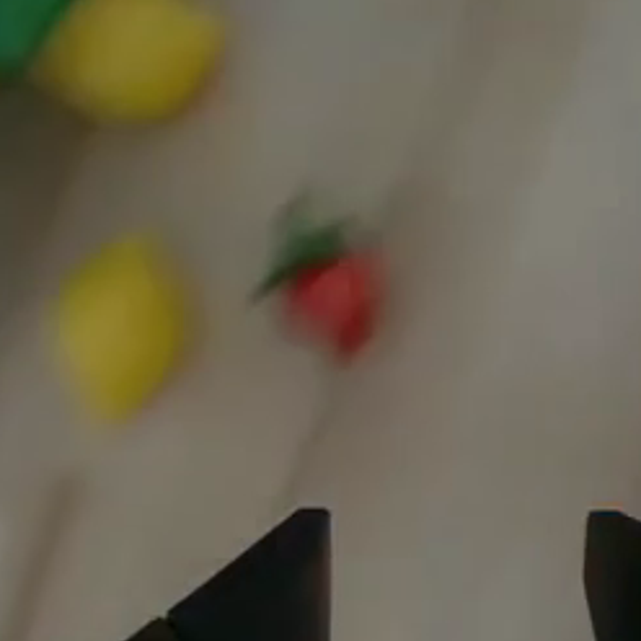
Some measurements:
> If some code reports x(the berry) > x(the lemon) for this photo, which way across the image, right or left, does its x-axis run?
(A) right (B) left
(A) right
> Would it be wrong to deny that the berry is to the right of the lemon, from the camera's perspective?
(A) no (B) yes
(B) yes
